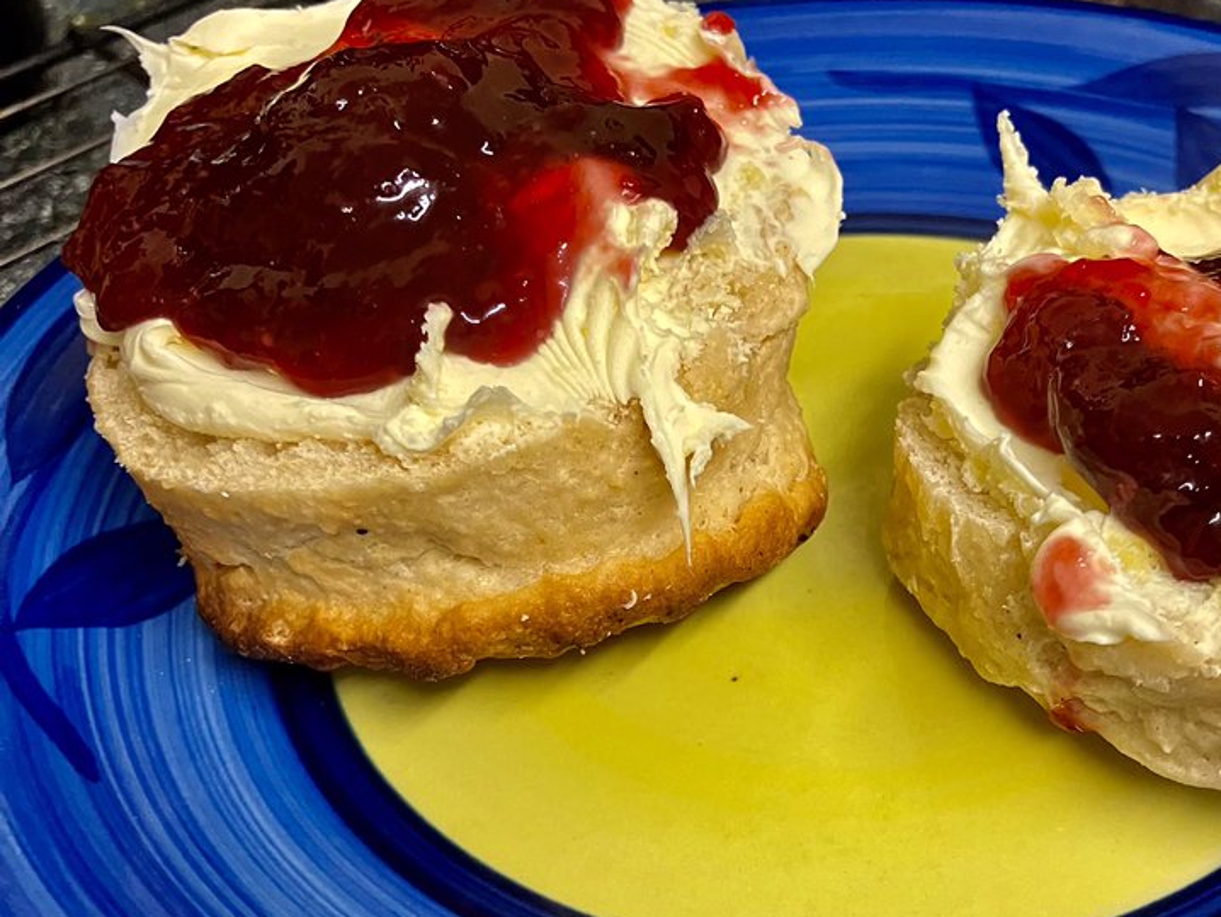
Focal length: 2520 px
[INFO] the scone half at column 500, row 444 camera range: 22.3 centimetres
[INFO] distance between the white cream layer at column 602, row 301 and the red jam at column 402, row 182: 2.1 centimetres
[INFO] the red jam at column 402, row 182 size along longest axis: 6.2 centimetres
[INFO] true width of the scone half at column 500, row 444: 6.6 centimetres
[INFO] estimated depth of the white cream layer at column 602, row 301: 22.7 centimetres
